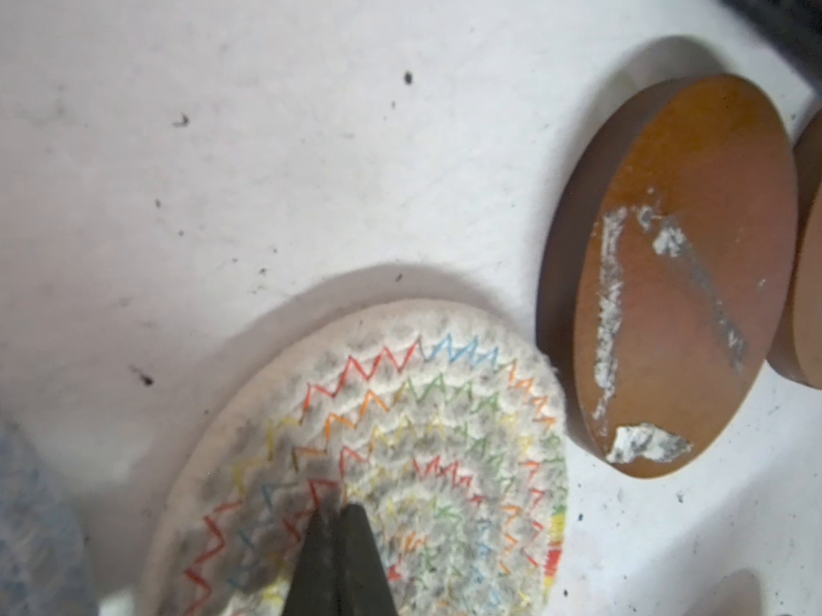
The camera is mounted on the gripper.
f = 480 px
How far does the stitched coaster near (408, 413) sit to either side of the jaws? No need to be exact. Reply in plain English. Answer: 15 mm right, approximately.
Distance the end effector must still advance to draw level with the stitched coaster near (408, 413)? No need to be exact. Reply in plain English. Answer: About 16 mm.
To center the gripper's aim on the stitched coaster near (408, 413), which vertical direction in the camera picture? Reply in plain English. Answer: Head up to aim at the stitched coaster near (408, 413).
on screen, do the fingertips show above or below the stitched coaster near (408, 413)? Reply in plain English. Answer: In the image, the fingertips are below the stitched coaster near (408, 413).
